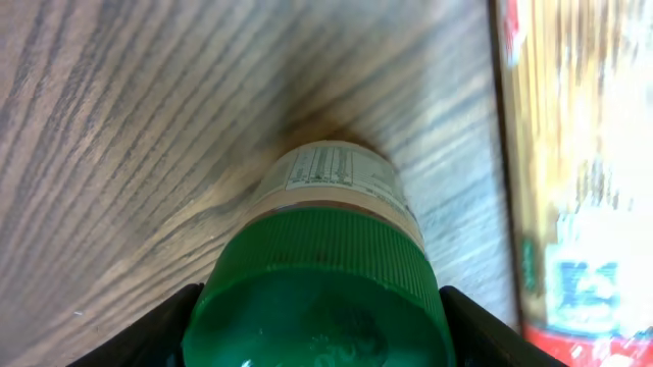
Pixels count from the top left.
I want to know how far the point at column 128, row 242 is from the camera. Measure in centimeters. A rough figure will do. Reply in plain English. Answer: Roughly 17 cm from the viewpoint.
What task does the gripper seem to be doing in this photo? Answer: Grasping a green-capped container
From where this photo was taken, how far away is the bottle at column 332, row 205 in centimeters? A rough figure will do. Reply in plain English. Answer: Somewhere near 9 cm.
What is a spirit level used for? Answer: It is used to check whether a surface is horizontal or vertical.
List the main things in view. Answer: Green-capped container, clear package, wood-grain surface, black gripper fingers
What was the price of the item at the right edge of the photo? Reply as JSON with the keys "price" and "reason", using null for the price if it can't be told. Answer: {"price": null, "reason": "The price can't be told from the photo."}
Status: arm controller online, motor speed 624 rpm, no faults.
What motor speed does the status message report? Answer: 624 rpm
